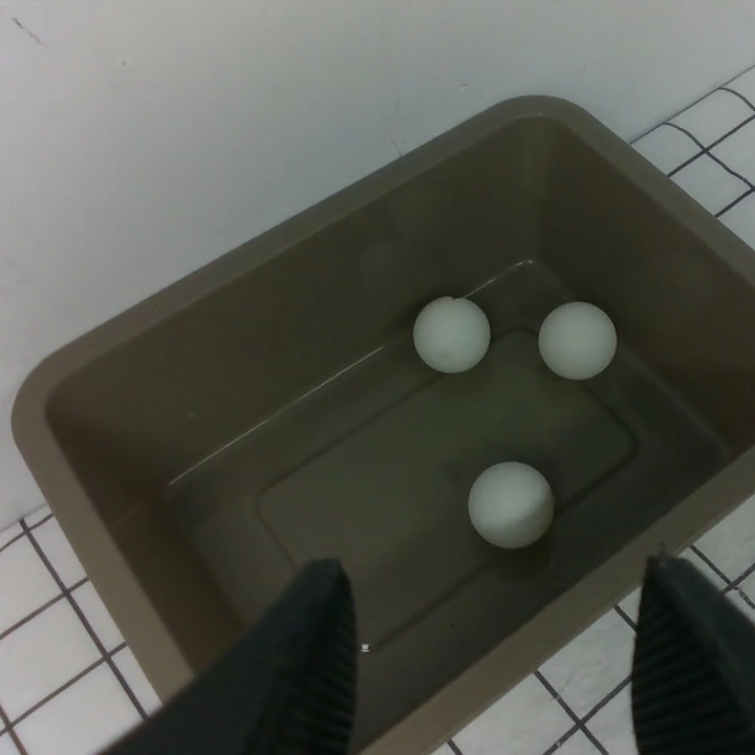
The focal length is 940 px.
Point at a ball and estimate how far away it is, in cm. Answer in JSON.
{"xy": [508, 494], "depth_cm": 43.2}
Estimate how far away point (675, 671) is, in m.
0.098
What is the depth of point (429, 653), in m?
0.427
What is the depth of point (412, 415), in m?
0.490
